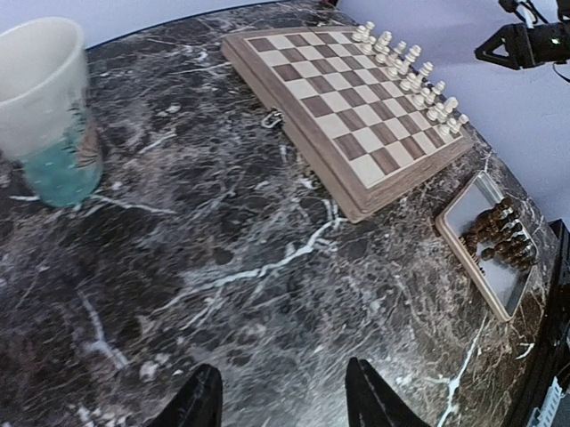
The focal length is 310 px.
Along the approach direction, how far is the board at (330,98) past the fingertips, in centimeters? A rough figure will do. Around 30 cm
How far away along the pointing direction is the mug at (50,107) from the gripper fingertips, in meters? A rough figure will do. Around 0.09 m
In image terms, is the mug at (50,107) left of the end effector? Yes
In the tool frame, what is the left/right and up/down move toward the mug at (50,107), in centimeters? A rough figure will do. Left 14 cm; up 9 cm
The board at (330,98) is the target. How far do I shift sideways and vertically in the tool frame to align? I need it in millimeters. Right 59 mm; up 75 mm
